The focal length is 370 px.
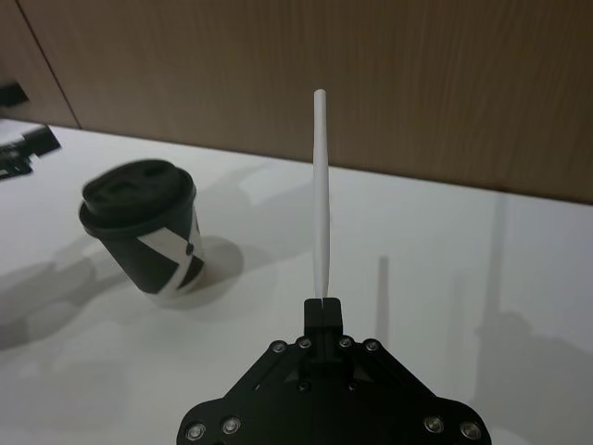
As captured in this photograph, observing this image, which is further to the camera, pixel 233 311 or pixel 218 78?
pixel 218 78

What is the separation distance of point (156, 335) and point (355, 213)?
0.23m

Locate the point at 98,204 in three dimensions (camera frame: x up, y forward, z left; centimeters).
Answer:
(1.3, 26.1, 14.4)

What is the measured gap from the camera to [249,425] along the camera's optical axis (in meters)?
0.10

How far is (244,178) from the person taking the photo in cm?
47.5

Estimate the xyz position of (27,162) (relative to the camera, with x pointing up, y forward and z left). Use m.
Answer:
(0.043, 0.258, 0.194)

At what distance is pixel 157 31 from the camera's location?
17.84 inches

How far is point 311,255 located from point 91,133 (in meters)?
0.51

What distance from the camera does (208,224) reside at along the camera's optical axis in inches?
16.01

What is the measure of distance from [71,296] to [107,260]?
48 mm

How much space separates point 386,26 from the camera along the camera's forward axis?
34.6 cm

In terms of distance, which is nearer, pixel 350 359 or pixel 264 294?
pixel 350 359

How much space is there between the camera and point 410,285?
313 millimetres

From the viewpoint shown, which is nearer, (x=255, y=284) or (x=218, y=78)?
(x=255, y=284)

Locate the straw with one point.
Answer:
(321, 195)

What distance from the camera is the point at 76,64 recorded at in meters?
0.55

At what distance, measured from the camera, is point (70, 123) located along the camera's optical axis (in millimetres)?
648

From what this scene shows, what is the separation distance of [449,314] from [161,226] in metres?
0.23
